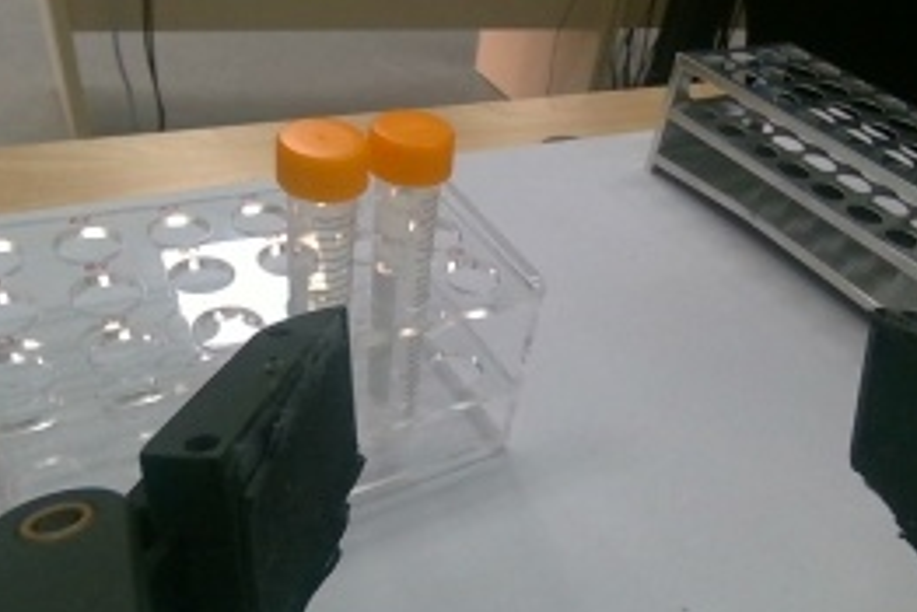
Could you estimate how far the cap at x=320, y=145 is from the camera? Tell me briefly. The cap at x=320, y=145 lies at roughly 16.9 centimetres from the camera.
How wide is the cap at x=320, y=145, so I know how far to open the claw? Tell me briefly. Measured across, the cap at x=320, y=145 comes to 1.9 centimetres.
